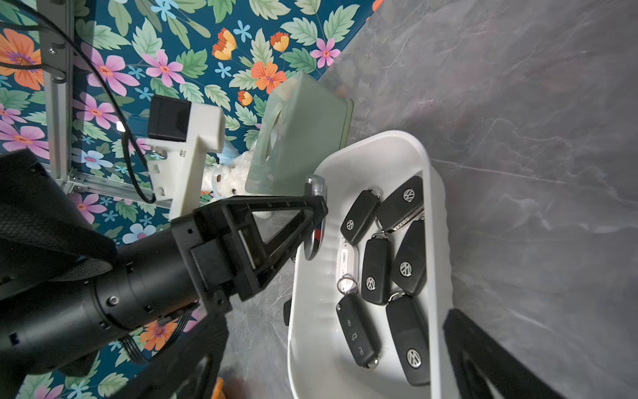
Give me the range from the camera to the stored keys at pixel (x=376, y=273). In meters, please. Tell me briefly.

The distance from the camera to the stored keys at pixel (x=376, y=273) is 0.236 m.

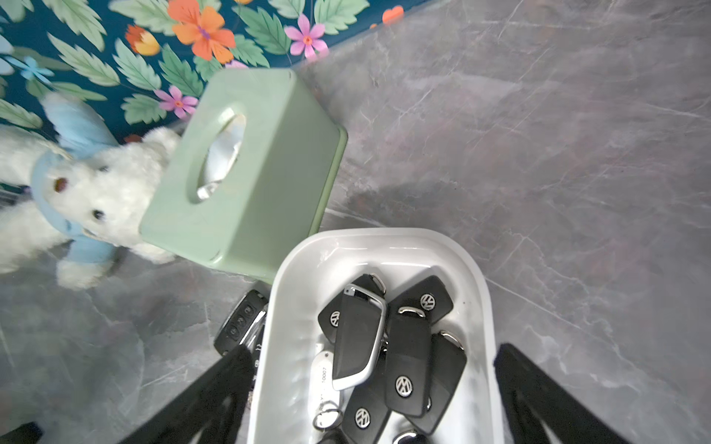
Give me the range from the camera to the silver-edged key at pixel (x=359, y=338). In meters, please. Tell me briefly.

The distance from the camera to the silver-edged key at pixel (x=359, y=338) is 0.206 m.

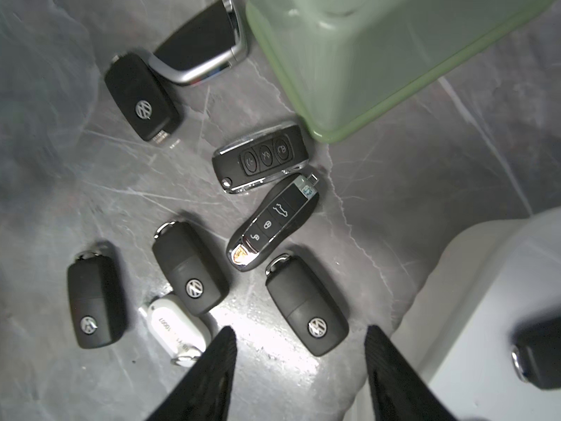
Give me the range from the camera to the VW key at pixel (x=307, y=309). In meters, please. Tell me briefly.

The distance from the camera to the VW key at pixel (x=307, y=309) is 0.163 m.

